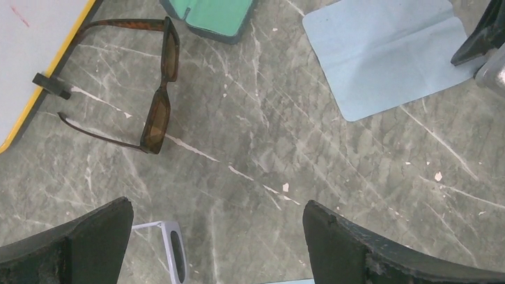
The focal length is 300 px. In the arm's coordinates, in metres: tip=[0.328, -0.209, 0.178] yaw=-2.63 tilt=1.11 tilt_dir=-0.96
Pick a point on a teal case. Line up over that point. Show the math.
Teal case: at (215, 19)
Going straight down, the gripper lands at: (251, 220)
Offset right in the image ~ -0.038 m
Offset up in the image ~ 0.221 m
Image right, in the arm's axes = (cos(yaw), sin(yaw)) = (cos(-2.63), sin(-2.63)) = (-0.872, -0.490)
Image up, in the arm's axes = (-sin(yaw), cos(yaw)) = (0.490, -0.872)
Move = offset right * image right + offset up * image up = -0.038 * (-0.872, -0.490) + 0.221 * (0.490, -0.872) = (0.141, -0.174) m
Goal = tip + move = (0.328, -0.209) + (0.141, -0.174) = (0.469, -0.383) m
Distance to move = sqrt(0.141**2 + (-0.174)**2) = 0.224 m
Already lined up (within 0.02 m)? 0.224 >= 0.02, so no
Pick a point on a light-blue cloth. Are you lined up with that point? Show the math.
Light-blue cloth: at (386, 42)
Going straight down, the gripper lands at: (251, 220)
Offset right in the image ~ 0.143 m
Offset up in the image ~ 0.183 m
Image right, in the arm's axes = (cos(yaw), sin(yaw)) = (cos(-2.63), sin(-2.63)) = (-0.872, -0.490)
Image up, in the arm's axes = (-sin(yaw), cos(yaw)) = (0.490, -0.872)
Move = offset right * image right + offset up * image up = 0.143 * (-0.872, -0.490) + 0.183 * (0.490, -0.872) = (-0.035, -0.230) m
Goal = tip + move = (0.328, -0.209) + (-0.035, -0.230) = (0.293, -0.439) m
Distance to move = sqrt((-0.035)**2 + (-0.230)**2) = 0.233 m
Lined up (within 0.02 m)? 0.233 >= 0.02, so no
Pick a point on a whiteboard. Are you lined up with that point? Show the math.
Whiteboard: at (2, 38)
Going straight down, the gripper lands at: (251, 220)
Offset right in the image ~ -0.262 m
Offset up in the image ~ 0.187 m
Image right, in the arm's axes = (cos(yaw), sin(yaw)) = (cos(-2.63), sin(-2.63)) = (-0.872, -0.490)
Image up, in the arm's axes = (-sin(yaw), cos(yaw)) = (0.490, -0.872)
Move = offset right * image right + offset up * image up = -0.262 * (-0.872, -0.490) + 0.187 * (0.490, -0.872) = (0.320, -0.035) m
Goal = tip + move = (0.328, -0.209) + (0.320, -0.035) = (0.648, -0.244) m
Distance to move = sqrt(0.320**2 + (-0.035)**2) = 0.322 m
Lined up (within 0.02 m)? 0.322 >= 0.02, so no
